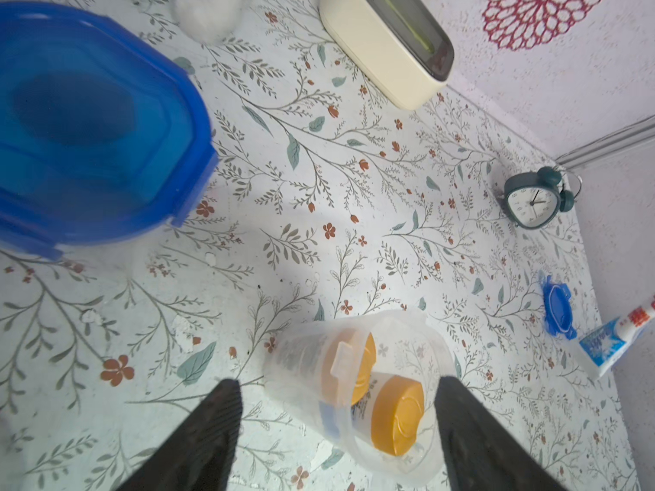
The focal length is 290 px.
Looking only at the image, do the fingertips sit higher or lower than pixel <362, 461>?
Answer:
Higher.
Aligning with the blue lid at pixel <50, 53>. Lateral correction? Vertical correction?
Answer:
Left: 0.111 meters, then up: 0.094 meters.
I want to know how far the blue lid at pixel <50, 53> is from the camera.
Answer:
0.109 meters.
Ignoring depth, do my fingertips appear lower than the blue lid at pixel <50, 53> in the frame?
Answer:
Yes.
